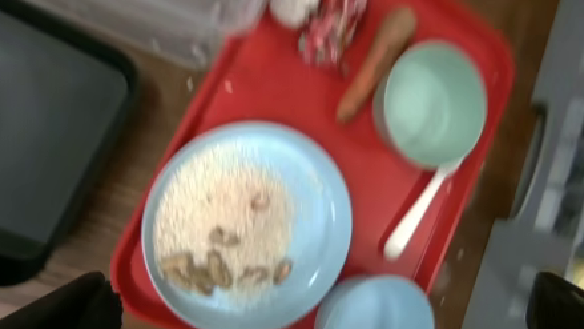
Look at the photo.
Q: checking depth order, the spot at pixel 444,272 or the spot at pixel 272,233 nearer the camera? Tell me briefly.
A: Closer: the spot at pixel 272,233
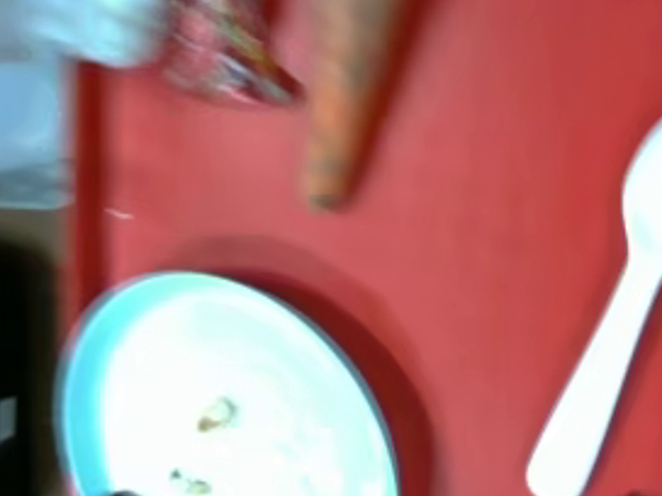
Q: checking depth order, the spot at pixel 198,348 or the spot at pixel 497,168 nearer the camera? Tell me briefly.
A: Closer: the spot at pixel 497,168
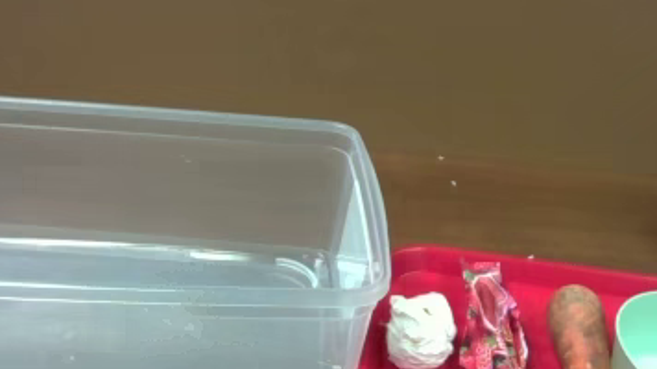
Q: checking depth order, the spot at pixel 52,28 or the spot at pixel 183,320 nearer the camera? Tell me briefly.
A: Closer: the spot at pixel 183,320
